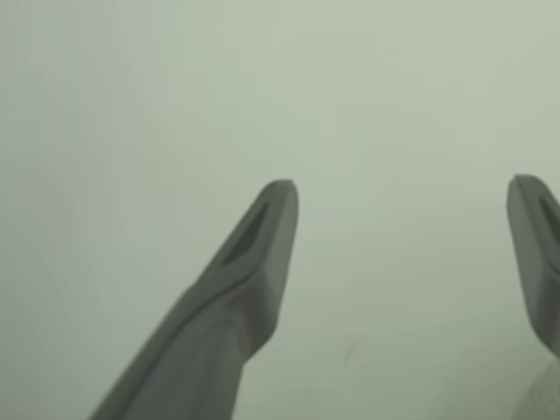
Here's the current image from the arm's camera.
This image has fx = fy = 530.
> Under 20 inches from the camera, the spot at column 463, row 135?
Nope
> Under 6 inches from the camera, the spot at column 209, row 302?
Yep
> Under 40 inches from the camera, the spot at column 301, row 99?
Yep
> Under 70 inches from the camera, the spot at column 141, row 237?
Yep
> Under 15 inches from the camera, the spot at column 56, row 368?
Nope
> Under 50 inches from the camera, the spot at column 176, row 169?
Yep
